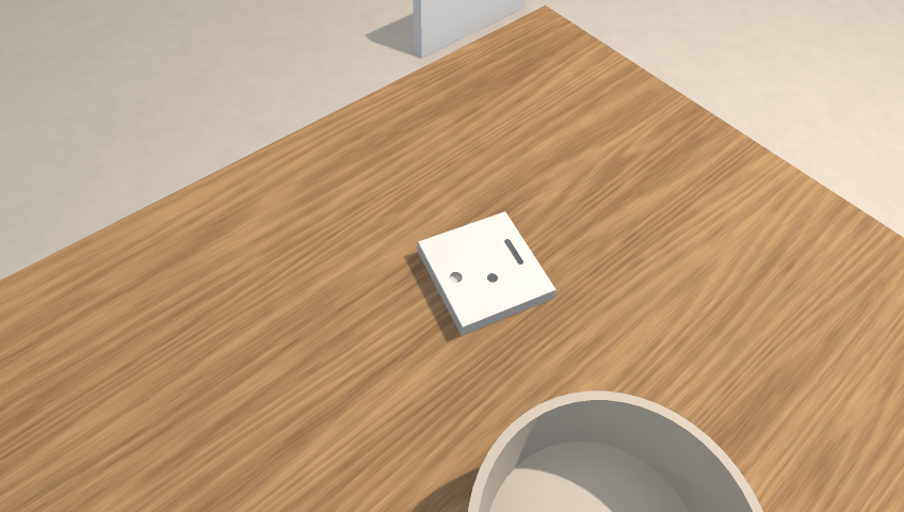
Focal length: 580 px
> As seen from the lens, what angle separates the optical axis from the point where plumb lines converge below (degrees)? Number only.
34
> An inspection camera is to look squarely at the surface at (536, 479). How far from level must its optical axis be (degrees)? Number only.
90
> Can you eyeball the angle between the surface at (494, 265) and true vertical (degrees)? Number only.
90
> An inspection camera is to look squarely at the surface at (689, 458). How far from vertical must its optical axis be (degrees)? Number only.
82
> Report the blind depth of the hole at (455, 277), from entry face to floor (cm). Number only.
0.4
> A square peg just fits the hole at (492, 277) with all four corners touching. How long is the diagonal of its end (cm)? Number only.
0.7
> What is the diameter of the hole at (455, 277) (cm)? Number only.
0.9
